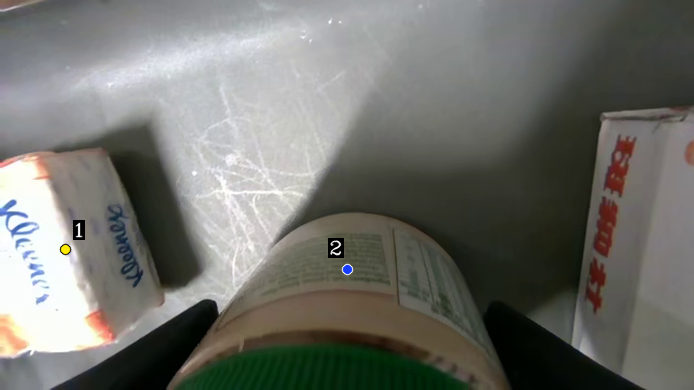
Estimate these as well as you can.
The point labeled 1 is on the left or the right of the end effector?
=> Left.
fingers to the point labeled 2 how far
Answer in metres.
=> 0.030 m.
